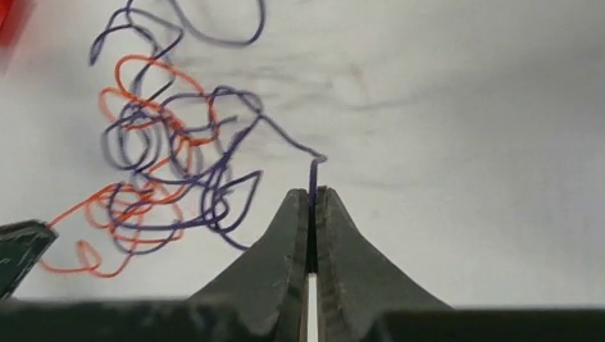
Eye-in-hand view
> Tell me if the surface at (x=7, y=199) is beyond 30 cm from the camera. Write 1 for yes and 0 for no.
1
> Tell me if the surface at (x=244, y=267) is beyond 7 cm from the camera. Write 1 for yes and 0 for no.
1
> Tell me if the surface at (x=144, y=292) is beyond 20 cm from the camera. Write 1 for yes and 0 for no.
1
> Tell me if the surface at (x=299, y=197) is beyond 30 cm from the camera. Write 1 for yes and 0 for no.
0
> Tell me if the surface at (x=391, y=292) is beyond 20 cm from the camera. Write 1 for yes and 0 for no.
0
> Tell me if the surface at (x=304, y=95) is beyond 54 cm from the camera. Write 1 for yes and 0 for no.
0
